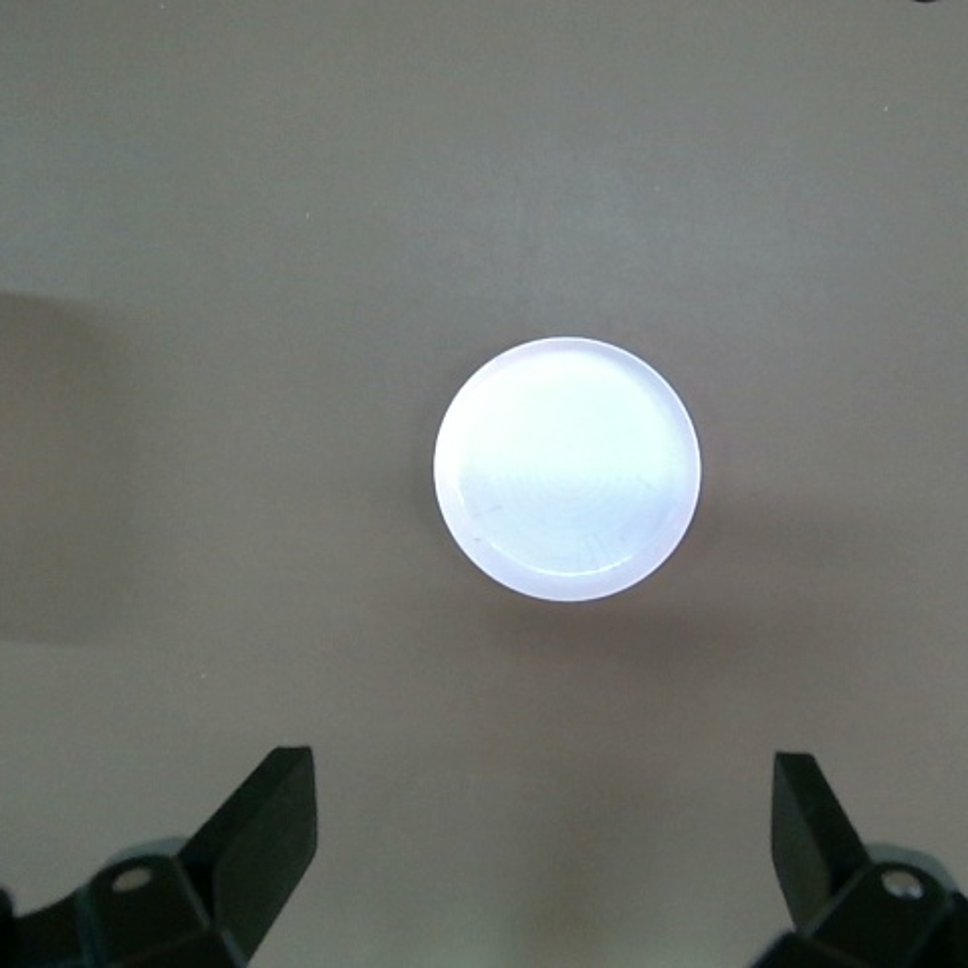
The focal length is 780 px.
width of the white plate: 18.4 cm
